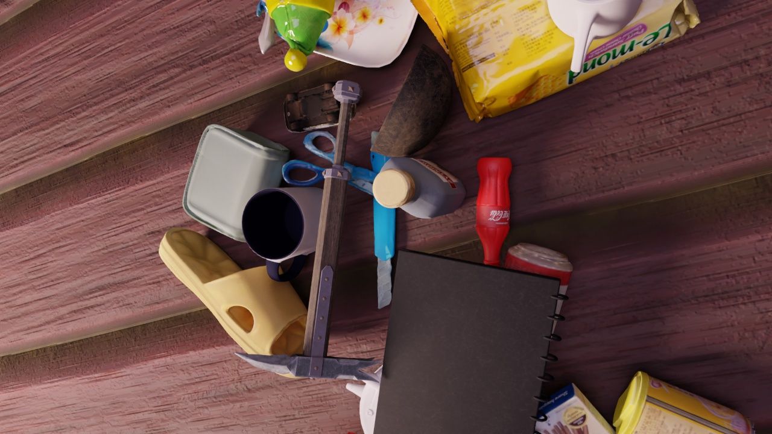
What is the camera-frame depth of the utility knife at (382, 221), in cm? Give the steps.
Opposite edges: (381, 155), (388, 305)
Real size parallel to the image plane ≈ 17.6 cm
Size in the image = √((388 − 381)² + (305 − 155)²) = 150 px
Focal length ≈ 550 px
Depth = focal length × real size / size in the image = 550 × 17.6 / 150 = 64.5 cm
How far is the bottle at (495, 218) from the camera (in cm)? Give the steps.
Opposite edges: (494, 157), (492, 265)
Real size parallel to the image plane ≈ 11.6 cm
Size in the image = √((494 − 492)² + (265 − 157)²) = 108 px
Depth = focal length × real size / size in the image = 550 × 11.6 / 108 = 59.1 cm
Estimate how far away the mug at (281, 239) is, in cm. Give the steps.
Opposite edges: (282, 187), (282, 281)
Real size parallel to the image plane ≈ 10.9 cm
Size in the image = 281 − 187 = 94 px
Depth = focal length × real size / size in the image = 550 × 10.9 / 94 = 63.8 cm
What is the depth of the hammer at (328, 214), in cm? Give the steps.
Opposite edges: (339, 81), (360, 381)
Real size parallel to the image plane ≈ 31.6 cm
Size in the image = √((360 − 339)² + (381 − 81)²) = 301 px
Depth = focal length × real size / size in the image = 550 × 31.6 / 301 = 57.7 cm
